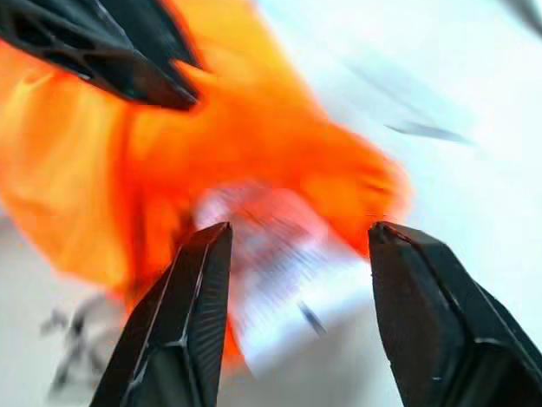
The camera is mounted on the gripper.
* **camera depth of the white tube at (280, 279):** 123 millimetres
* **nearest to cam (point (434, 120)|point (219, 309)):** Point (219, 309)
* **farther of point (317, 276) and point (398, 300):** Point (317, 276)
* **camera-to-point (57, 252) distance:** 122 millimetres
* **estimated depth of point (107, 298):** 122 millimetres
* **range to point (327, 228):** 136 millimetres
